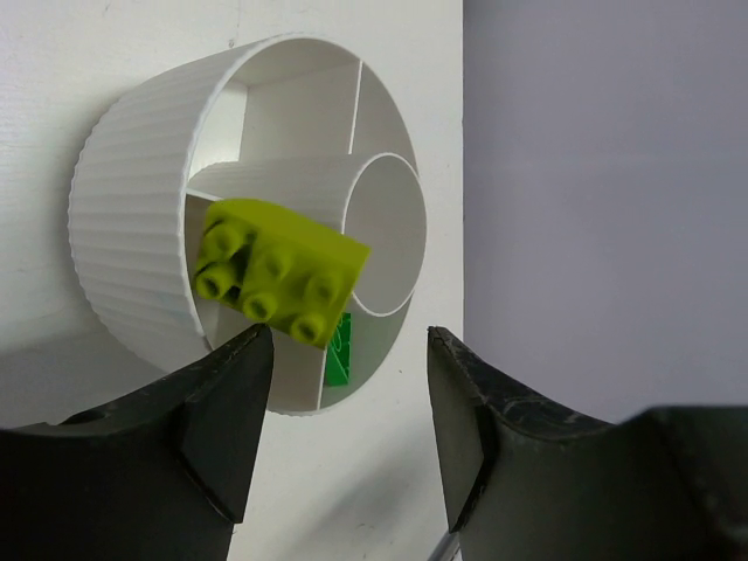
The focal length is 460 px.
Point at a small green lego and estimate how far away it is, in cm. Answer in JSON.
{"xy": [271, 263], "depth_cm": 13.6}
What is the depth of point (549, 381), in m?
0.580
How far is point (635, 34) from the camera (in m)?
0.459
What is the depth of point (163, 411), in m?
0.077
